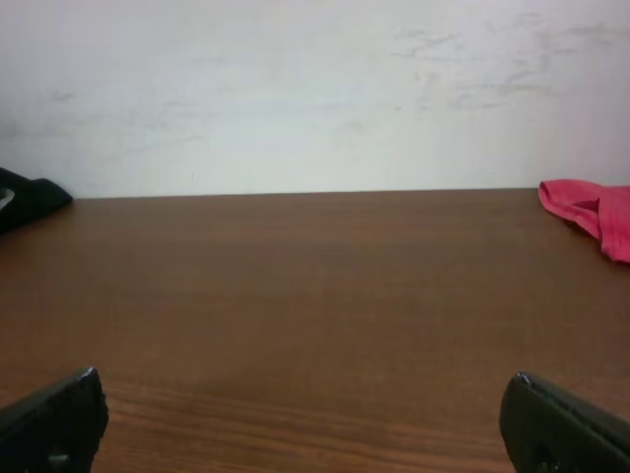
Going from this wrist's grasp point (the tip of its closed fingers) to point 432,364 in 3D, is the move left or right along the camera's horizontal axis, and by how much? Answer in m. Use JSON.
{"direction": "right", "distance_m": 0.094}

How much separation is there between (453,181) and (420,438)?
16.56 inches

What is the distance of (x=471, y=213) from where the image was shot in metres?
0.553

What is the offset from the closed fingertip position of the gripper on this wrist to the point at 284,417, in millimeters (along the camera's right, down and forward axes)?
(-19, 94, 208)

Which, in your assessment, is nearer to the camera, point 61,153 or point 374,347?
point 374,347

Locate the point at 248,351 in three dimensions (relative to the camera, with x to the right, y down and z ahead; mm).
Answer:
(-57, 99, 366)

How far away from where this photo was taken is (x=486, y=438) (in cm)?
27.4

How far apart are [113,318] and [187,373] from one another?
0.130 meters

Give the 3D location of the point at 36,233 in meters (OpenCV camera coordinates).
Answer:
(-0.432, -0.005, 0.643)

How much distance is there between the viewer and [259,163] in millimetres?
658

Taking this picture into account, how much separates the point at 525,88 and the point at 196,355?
502mm

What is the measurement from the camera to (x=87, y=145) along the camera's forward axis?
698mm

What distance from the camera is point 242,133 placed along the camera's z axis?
639mm

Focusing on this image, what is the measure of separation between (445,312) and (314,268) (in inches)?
5.95

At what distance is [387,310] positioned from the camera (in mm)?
397

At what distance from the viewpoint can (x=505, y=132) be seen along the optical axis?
22.55 inches

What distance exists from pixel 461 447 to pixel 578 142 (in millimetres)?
464

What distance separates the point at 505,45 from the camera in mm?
522

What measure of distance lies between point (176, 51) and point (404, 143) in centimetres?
34.9

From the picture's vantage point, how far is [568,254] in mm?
449

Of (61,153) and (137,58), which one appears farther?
(61,153)

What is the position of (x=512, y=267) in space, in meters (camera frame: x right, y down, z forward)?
(0.200, 0.031, 0.437)

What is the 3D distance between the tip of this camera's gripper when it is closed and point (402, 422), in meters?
0.224

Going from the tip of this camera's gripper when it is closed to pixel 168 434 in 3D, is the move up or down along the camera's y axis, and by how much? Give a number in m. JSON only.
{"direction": "down", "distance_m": 0.106}

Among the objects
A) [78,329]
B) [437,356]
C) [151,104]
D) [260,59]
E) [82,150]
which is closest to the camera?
[437,356]

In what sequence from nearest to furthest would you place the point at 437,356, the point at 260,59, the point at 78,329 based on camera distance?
the point at 437,356, the point at 78,329, the point at 260,59
